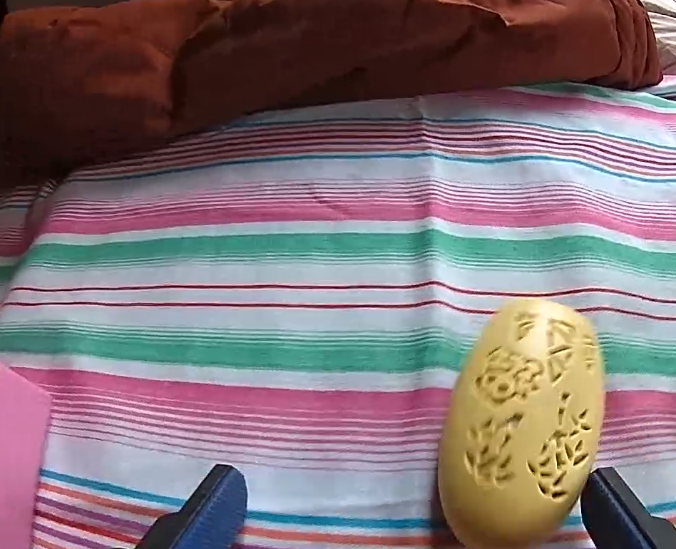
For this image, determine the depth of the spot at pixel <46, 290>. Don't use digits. one hundred seventy-one millimetres
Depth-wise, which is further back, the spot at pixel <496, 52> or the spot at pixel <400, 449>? the spot at pixel <496, 52>
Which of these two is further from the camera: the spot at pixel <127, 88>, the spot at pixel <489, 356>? the spot at pixel <127, 88>
